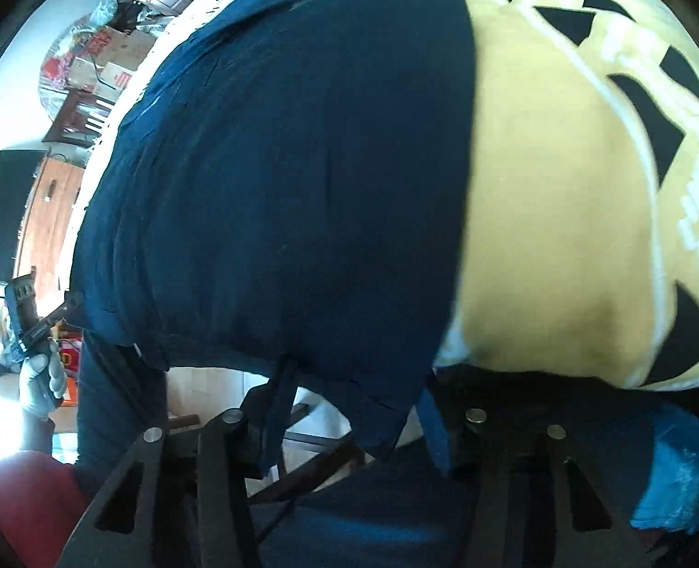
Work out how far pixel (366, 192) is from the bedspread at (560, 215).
3.2 inches.
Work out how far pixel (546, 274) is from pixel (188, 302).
7.4 inches.
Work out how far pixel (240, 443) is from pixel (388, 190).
4.3 inches.
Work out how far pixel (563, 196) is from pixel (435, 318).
2.9 inches.
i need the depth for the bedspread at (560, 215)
3.3 inches.
